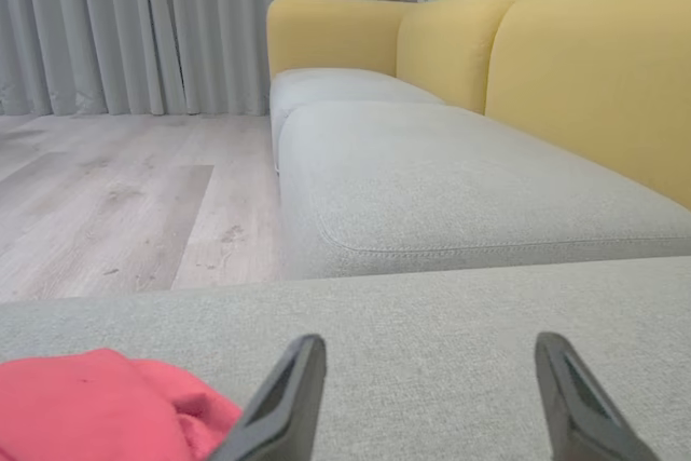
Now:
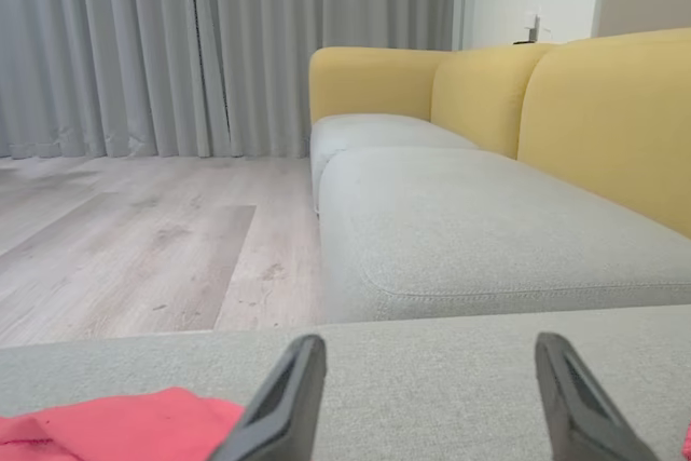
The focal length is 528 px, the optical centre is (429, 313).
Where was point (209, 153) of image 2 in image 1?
[163, 111]
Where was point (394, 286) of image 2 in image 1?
[354, 242]
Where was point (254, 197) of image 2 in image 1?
[212, 156]
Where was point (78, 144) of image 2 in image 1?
[21, 101]
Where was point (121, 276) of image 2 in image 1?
[70, 241]
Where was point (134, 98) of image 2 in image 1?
[79, 52]
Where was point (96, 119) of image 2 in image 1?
[39, 74]
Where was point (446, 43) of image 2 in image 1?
out of view
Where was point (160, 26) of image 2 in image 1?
out of view
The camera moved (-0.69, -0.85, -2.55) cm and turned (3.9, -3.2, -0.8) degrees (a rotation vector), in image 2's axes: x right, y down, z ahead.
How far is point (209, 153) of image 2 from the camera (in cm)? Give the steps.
Same point in image 1: (163, 111)
Lens distortion: small
Without the rotation = (163, 111) rotated by (-3.9, 3.2, 0.8) degrees = (207, 152)
Parallax in x = 207 - 209 = -2 px, too small to triangulate
Estimated depth ≈ 337.0 cm
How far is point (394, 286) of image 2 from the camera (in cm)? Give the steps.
Same point in image 1: (354, 242)
Lens distortion: small
Without the rotation = (354, 242) rotated by (-3.9, 3.2, 0.8) degrees = (385, 278)
Parallax in x = 385 - 394 = -9 px, too small to triangulate
Estimated depth ≈ 62.0 cm
